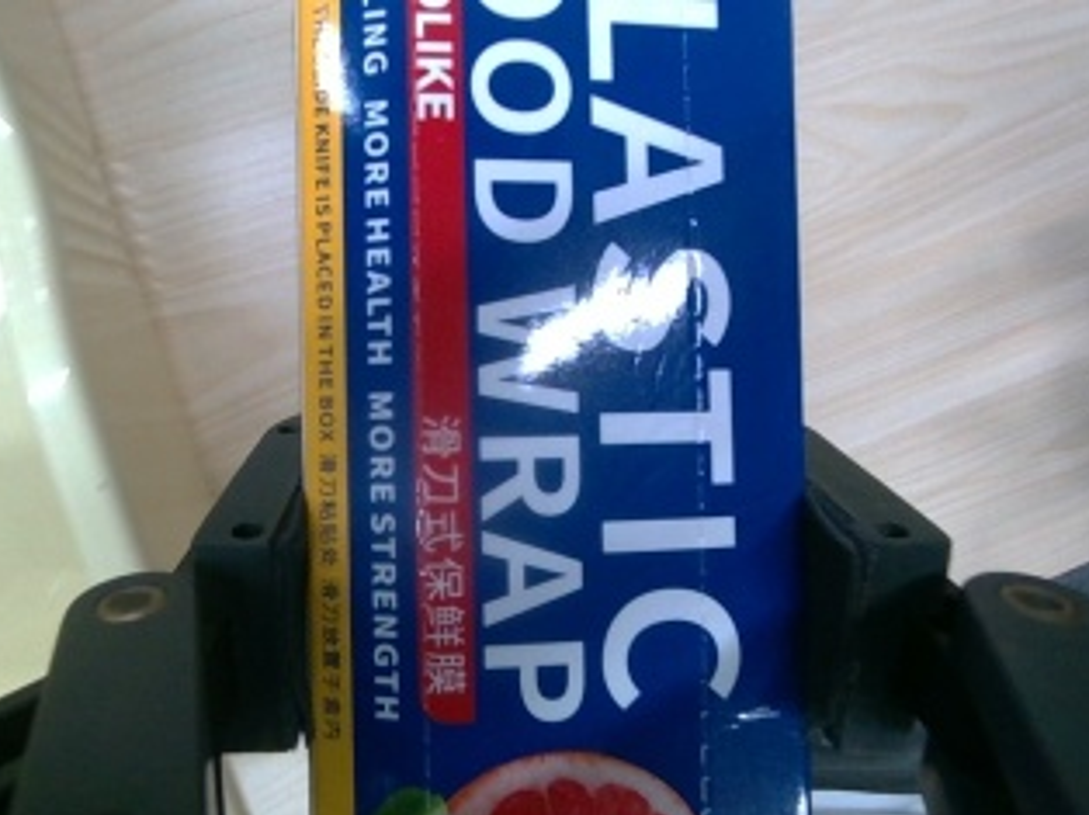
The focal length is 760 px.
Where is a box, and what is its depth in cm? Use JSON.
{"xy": [556, 459], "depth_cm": 8.0}
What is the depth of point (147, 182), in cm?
27.3
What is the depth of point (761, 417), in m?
0.08
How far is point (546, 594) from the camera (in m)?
0.08
